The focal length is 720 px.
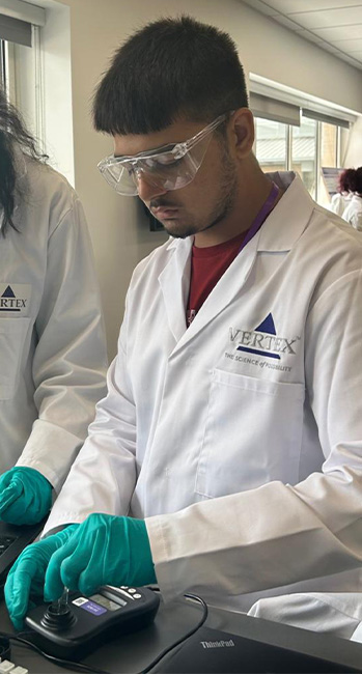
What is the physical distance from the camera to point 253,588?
998 millimetres

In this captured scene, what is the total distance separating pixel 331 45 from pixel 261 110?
1161 mm

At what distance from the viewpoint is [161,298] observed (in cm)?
140

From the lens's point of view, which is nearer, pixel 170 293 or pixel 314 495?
pixel 314 495

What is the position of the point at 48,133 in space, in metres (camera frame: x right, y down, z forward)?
(-0.63, -0.97, 3.45)

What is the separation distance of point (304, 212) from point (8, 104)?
80 centimetres

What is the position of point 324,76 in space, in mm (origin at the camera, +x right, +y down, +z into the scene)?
(1320, -2406, 6656)

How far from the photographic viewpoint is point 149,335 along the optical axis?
1370 mm

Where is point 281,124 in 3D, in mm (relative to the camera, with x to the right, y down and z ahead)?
(916, -1931, 6570)

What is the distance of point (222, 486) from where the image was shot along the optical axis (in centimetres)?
119

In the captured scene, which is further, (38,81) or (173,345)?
(38,81)

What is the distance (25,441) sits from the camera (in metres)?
1.67

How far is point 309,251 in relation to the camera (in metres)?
1.17

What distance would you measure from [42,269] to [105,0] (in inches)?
95.8

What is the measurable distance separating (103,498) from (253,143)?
2.20 ft

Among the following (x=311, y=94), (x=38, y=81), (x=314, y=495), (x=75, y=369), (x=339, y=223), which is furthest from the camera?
(x=311, y=94)

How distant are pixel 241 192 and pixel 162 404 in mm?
397

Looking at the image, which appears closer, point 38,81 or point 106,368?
point 106,368

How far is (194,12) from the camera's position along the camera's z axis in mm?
4383

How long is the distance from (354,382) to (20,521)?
2.11 feet

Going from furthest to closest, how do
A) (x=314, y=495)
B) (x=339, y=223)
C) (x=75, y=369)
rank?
(x=75, y=369), (x=339, y=223), (x=314, y=495)

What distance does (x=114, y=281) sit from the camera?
12.5 feet

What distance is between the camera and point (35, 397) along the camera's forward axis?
1.66 m
